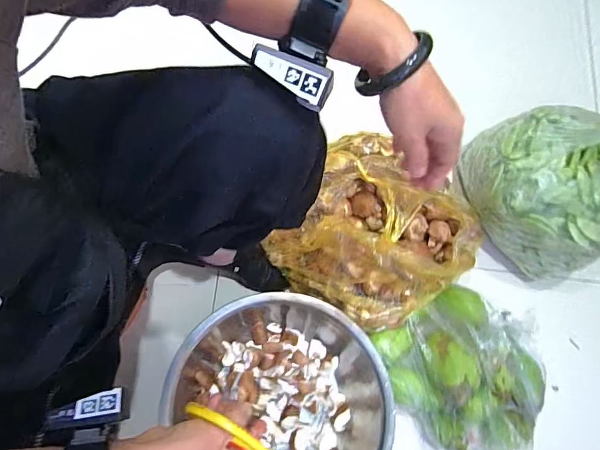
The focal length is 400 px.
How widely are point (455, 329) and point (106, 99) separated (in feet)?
2.081

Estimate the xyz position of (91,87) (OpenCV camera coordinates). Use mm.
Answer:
(-217, -143, 409)

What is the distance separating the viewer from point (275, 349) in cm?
73.7

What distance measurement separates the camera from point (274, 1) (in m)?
0.305

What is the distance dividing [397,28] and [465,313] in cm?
55.0

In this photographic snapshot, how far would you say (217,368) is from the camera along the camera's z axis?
29.21 inches

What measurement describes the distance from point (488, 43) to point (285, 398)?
1.040m

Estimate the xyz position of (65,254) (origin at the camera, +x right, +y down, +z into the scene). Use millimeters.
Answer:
(-198, 25, 329)

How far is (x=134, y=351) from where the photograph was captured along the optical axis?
72.6cm

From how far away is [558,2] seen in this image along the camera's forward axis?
1017mm

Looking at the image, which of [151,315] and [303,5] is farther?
[151,315]

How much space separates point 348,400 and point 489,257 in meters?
0.402

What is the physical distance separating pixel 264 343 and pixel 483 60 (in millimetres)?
956

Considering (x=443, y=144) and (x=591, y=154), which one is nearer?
(x=443, y=144)

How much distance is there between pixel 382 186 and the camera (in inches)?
27.05

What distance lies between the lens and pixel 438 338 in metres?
0.714

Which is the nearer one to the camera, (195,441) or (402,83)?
(402,83)

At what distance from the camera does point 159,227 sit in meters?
0.447

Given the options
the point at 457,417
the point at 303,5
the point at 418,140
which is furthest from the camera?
the point at 457,417

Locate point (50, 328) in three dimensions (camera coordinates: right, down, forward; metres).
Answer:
(-0.216, 0.089, 0.337)

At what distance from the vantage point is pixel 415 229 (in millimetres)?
781

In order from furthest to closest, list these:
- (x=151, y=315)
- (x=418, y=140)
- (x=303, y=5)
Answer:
(x=151, y=315) > (x=418, y=140) > (x=303, y=5)

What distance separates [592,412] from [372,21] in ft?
3.055
